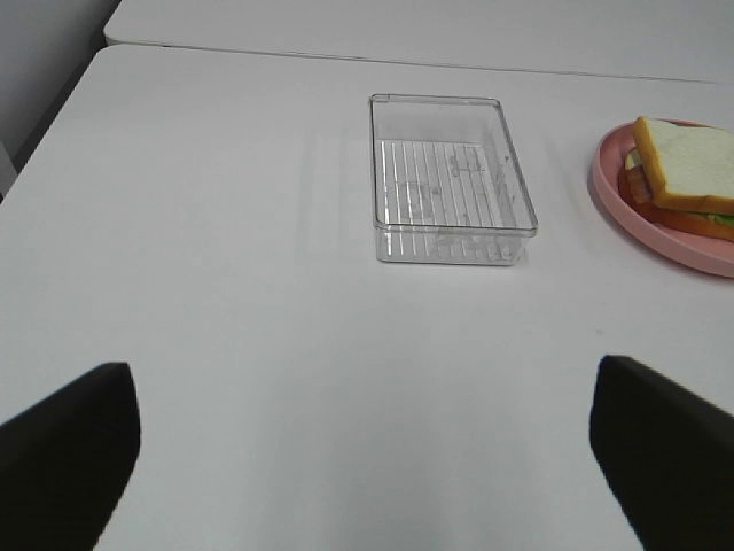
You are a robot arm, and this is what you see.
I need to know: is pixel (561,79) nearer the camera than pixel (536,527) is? No
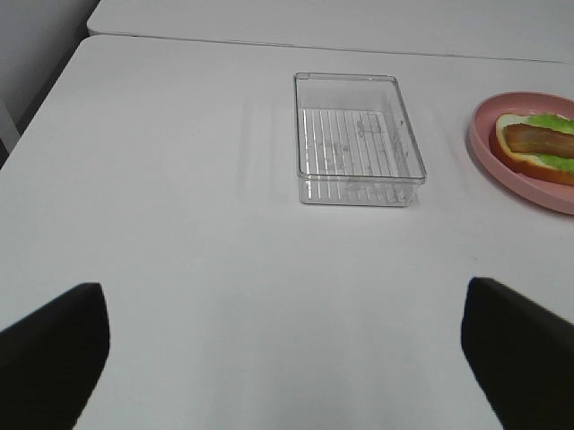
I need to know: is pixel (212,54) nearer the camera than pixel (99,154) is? No
